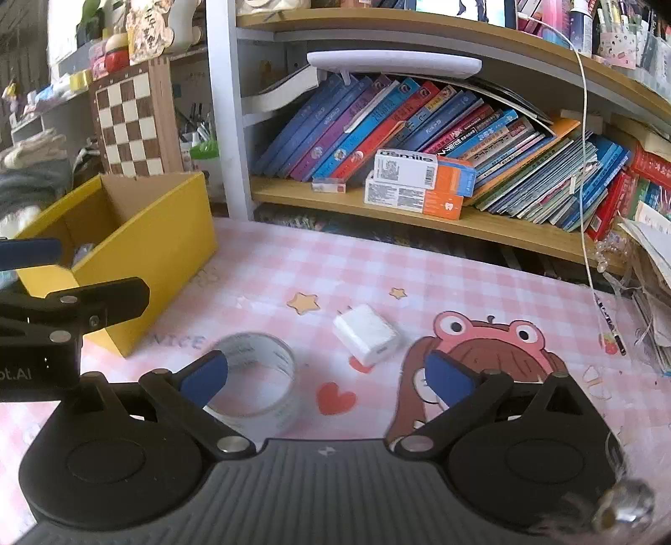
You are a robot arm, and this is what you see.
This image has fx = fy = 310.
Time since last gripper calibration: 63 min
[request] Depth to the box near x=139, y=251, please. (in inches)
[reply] 11.0
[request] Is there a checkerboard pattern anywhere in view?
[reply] Yes, there's a brown and white one at the upper left.
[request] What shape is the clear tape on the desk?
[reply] a round ring
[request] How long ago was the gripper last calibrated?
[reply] It was last calibrated 63 minutes ago.
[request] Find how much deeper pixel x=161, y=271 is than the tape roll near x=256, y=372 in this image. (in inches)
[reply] 1.9
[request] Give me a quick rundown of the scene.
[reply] The gripper is over a desk with a pink checked cover printed with a cartoon character, hearts and stars. A few loose items and an open container sit on it. Behind the desk there are shelves crowded with books and other household stuff.
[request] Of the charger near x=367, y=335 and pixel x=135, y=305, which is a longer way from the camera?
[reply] charger near x=367, y=335
